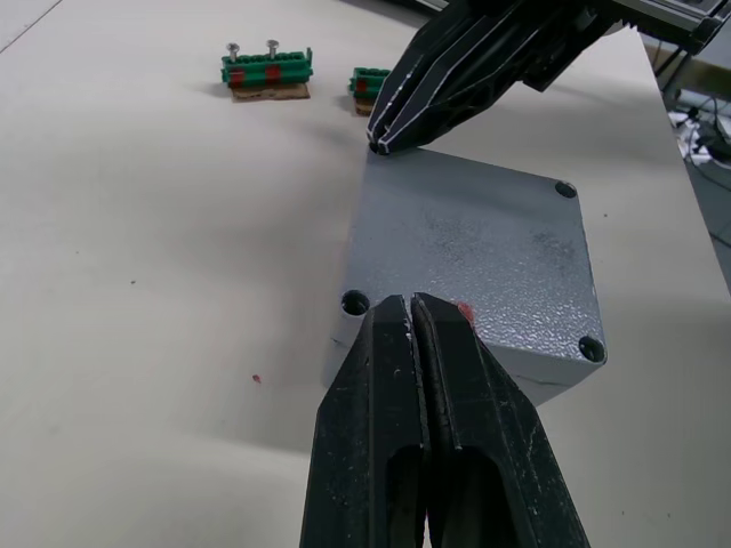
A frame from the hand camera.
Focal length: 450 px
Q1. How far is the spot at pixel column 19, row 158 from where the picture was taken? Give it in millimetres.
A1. 198 millimetres.

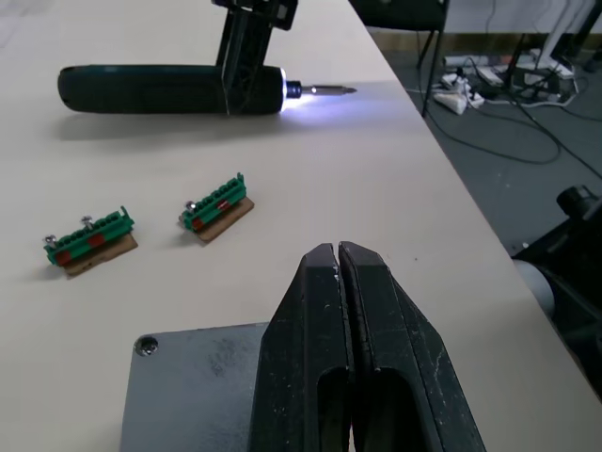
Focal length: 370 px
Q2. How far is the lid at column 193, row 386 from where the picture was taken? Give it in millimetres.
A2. 120 millimetres.

